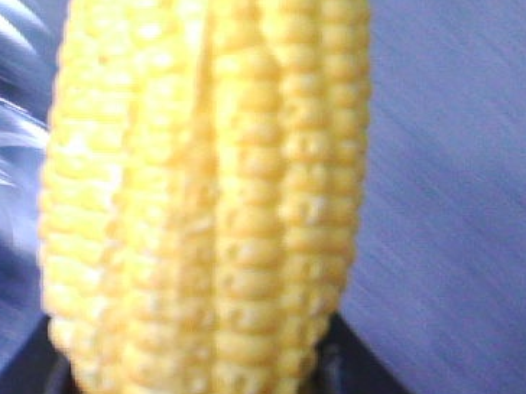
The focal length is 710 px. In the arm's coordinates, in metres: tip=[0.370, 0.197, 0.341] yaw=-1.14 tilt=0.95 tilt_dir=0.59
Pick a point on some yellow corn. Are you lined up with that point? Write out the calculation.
Yellow corn: pixel (213, 145)
Where the gripper would land, going straight down: (171, 335)
Gap right in the image ≈ 0.016 m
Gap up in the image ≈ 0.006 m
Image right, in the arm's axes = (cos(yaw), sin(yaw)) = (cos(-1.14), sin(-1.14)) = (0.418, -0.909)
Image up, in the arm's axes = (-sin(yaw), cos(yaw)) = (0.909, 0.418)
Move = gap right · image right + gap up · image up = 0.016 · (0.418, -0.909) + 0.006 · (0.909, 0.418) = (0.012, -0.012) m
Target = tip + move = (0.370, 0.197) + (0.012, -0.012) = (0.382, 0.185) m
Length of the move = √(0.012² + (-0.012)²) = 0.017 m
Lined up (within 0.02 m)? 0.017 < 0.02, so yes
